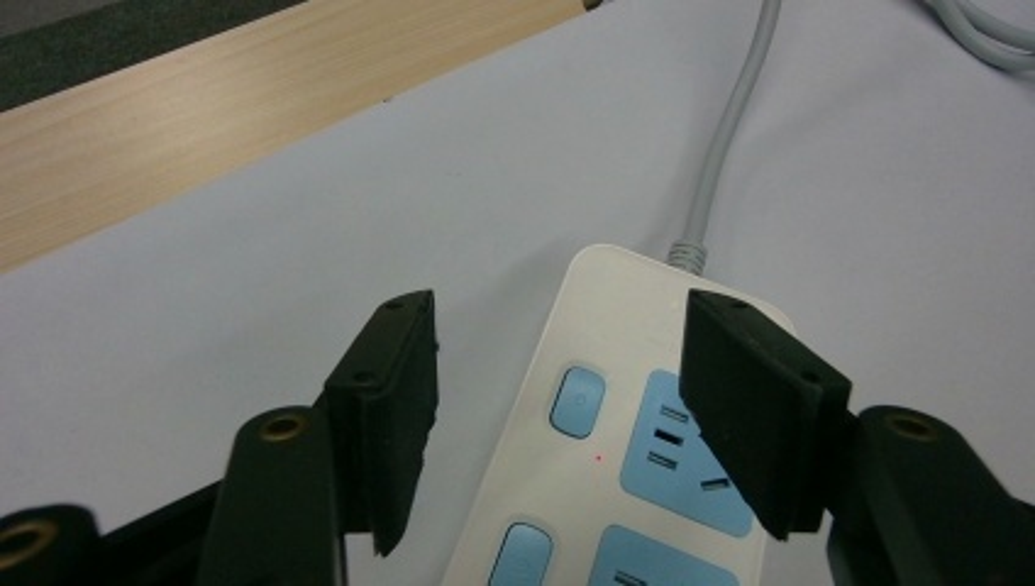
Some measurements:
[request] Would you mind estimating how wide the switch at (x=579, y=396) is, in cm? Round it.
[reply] Just about 1 cm.
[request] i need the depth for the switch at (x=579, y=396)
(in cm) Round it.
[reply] Its depth is about 14 cm.
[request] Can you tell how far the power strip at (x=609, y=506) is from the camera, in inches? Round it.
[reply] The power strip at (x=609, y=506) sits about 5 in away.
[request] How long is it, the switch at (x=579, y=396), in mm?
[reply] 17 mm, roughly.
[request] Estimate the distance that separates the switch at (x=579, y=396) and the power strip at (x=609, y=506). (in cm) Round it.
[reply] Estimated: 3 cm.
